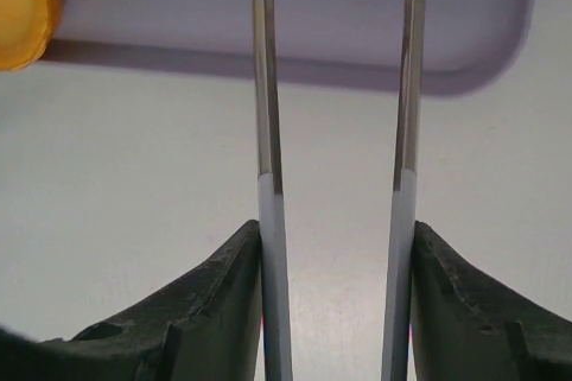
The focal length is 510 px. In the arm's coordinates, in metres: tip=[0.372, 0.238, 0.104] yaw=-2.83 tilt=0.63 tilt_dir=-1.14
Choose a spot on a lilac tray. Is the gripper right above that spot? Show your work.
Lilac tray: at (177, 29)
Where the gripper would land: (357, 156)
Gap right in the picture: about -0.081 m
Gap up in the picture: about 0.058 m
Picture right, in the arm's axes = (cos(yaw), sin(yaw)) = (cos(-2.83), sin(-2.83)) = (-0.952, -0.307)
Picture up, in the arm's axes = (-sin(yaw), cos(yaw)) = (0.307, -0.952)
Move = gap right * picture right + gap up * picture up = -0.081 * (-0.952, -0.307) + 0.058 * (0.307, -0.952) = (0.095, -0.030) m
Goal = tip + move = (0.372, 0.238) + (0.095, -0.030) = (0.467, 0.208) m
Length of the move = sqrt(0.095^2 + (-0.030)^2) = 0.100 m
Lined up (within 0.02 m)? 0.100 >= 0.02, so no
